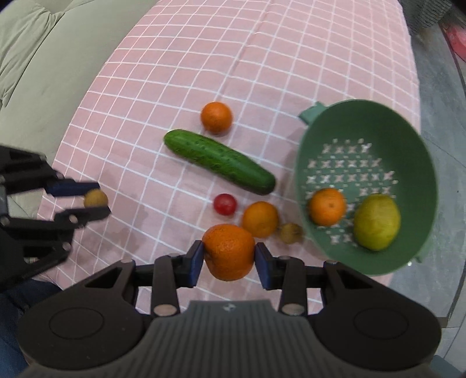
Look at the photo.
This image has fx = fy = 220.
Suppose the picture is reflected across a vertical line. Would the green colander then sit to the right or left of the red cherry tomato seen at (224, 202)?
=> left
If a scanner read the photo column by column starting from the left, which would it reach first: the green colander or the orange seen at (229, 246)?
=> the orange
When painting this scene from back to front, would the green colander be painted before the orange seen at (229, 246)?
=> yes
